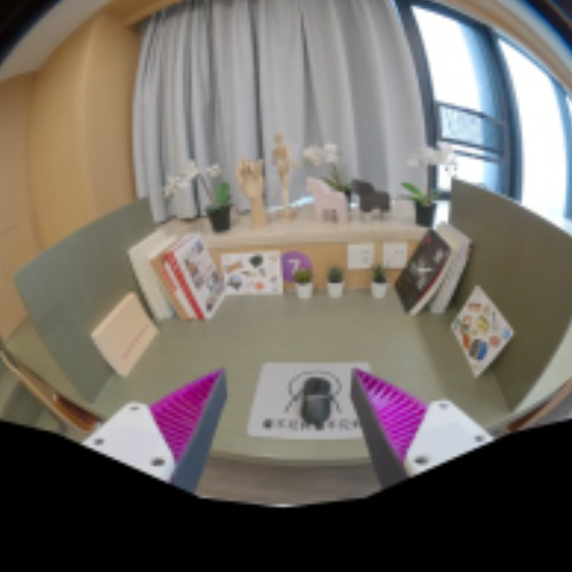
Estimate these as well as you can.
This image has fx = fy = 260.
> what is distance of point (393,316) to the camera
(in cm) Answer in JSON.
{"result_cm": 71.2}
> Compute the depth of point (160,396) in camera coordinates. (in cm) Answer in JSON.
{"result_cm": 52.8}
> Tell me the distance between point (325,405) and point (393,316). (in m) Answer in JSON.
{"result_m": 0.374}
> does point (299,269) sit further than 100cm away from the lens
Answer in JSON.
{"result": false}
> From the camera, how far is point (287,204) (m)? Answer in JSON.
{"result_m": 0.883}
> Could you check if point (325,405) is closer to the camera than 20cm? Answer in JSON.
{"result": false}
